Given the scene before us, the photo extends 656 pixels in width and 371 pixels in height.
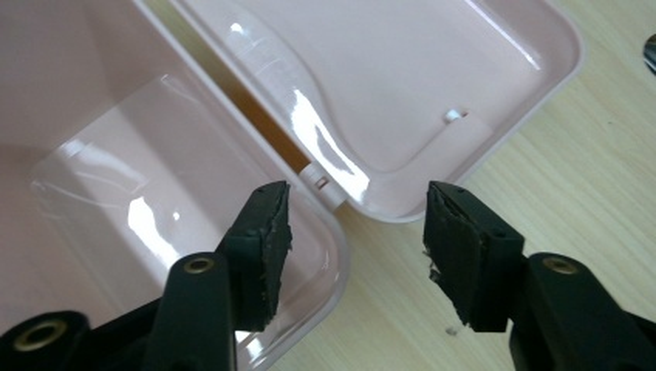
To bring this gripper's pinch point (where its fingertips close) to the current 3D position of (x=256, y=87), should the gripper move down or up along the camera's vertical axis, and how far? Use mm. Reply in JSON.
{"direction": "up", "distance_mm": 49}

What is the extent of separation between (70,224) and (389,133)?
241 millimetres

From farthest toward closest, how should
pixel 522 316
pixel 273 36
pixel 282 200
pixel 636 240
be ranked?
pixel 636 240 > pixel 273 36 > pixel 282 200 > pixel 522 316

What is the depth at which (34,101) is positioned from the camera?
21.4 centimetres

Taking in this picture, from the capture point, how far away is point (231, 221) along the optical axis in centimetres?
25.0

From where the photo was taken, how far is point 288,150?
10.26 inches

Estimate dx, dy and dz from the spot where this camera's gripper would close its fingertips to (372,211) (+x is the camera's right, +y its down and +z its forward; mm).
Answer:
(9, 4, 26)

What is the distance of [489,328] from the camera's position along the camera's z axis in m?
0.075

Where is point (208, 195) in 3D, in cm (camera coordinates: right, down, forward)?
(-9.0, 0.8, 25.3)

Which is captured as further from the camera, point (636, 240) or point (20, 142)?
point (636, 240)

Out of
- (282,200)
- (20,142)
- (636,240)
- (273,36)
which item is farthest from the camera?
(636,240)

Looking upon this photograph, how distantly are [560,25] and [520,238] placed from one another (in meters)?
0.164

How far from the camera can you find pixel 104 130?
0.854 ft

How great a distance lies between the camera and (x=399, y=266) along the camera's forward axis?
9.76 inches

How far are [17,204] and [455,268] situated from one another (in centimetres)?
30.9

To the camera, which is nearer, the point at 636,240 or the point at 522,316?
the point at 522,316

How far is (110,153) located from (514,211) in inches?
12.35

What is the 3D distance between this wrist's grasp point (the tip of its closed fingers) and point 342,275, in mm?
24

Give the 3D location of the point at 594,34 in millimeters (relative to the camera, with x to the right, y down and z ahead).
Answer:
(231, -130, 288)

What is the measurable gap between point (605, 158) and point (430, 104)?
0.636ft

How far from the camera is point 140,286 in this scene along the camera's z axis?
24.0 centimetres

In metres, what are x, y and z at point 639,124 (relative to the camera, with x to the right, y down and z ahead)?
(0.255, -0.050, 0.273)

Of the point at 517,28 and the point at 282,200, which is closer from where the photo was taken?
the point at 282,200

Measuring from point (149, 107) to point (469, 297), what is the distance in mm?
271

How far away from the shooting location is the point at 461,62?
18.3 cm

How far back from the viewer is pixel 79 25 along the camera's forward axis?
19.6 centimetres

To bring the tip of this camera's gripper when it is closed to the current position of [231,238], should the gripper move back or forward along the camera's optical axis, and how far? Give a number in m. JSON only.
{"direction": "back", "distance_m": 0.041}
